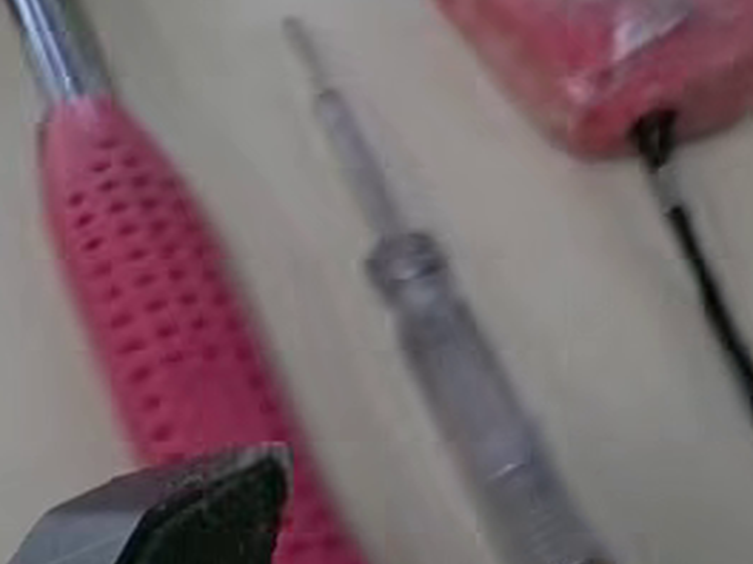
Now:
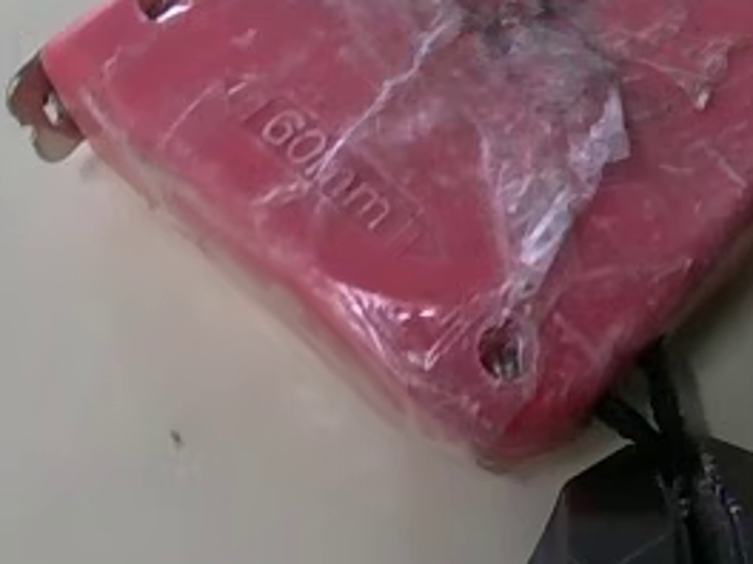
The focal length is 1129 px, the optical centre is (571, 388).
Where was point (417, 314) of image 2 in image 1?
moved
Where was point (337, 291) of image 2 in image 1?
moved
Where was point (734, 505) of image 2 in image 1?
on the gripper
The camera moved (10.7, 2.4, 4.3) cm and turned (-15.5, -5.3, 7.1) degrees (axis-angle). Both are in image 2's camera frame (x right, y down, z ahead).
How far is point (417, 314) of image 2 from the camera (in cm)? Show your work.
Same point in image 1: it moved, so can't triangulate
Estimated depth ≈ 9.0 cm
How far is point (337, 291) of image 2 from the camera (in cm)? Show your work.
Same point in image 1: it moved, so can't triangulate
Estimated depth ≈ 9.1 cm
